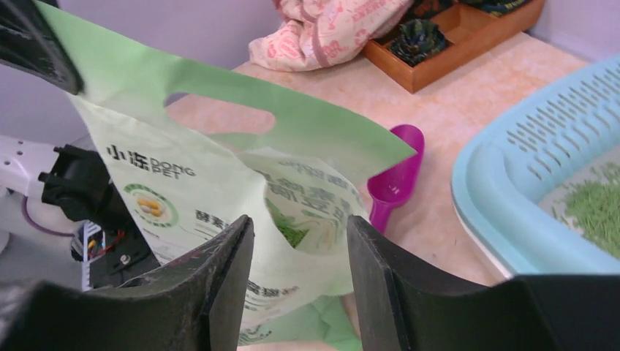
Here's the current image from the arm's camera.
[INFO] the litter box at (543, 142) forward separation from the jaw tips along the approach axis: 13.8 cm
[INFO] closer to fingertips, the purple scoop at (392, 183) vs the pale green printed bag at (190, 184): the pale green printed bag
[INFO] the litter box at (543, 142) offset left or right of the jaws: 22.8 cm to the right
